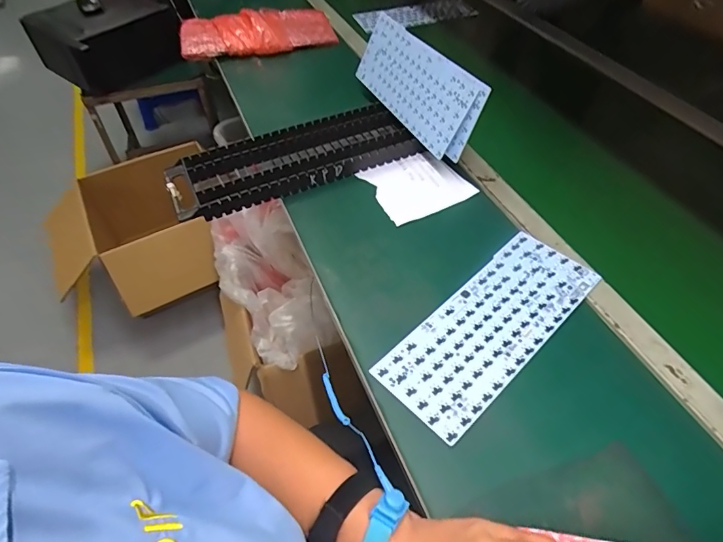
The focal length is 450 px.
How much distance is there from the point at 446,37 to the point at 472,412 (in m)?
1.49

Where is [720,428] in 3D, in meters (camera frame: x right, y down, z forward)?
(0.369, 0.163, 0.467)

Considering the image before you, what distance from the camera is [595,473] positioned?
1.455 feet

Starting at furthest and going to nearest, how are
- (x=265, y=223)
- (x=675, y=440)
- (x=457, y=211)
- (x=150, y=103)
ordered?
(x=150, y=103) → (x=265, y=223) → (x=457, y=211) → (x=675, y=440)

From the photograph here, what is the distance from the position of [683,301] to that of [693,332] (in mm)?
94

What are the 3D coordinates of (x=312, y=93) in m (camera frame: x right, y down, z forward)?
(-0.120, -0.432, 1.103)

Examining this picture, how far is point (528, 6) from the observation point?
1115 millimetres

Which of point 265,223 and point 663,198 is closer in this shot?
point 265,223

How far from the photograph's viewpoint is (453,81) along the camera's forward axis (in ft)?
2.29

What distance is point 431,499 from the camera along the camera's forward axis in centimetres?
43.0

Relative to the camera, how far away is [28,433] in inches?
8.60

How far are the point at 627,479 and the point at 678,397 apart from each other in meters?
0.12

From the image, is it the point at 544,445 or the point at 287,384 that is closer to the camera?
the point at 544,445

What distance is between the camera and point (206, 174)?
745 millimetres

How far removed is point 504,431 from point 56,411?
0.40 meters

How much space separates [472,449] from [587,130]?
1.14 meters

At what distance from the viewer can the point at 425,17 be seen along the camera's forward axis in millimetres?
1214

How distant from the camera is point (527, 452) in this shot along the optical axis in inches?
17.97

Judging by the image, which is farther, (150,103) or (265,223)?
(150,103)

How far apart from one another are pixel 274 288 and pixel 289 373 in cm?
27.3

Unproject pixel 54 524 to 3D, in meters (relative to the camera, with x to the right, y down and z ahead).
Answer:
(-0.139, 0.115, 0.206)

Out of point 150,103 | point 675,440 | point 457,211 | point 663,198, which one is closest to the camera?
point 675,440

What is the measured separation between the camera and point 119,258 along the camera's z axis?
1.26 meters
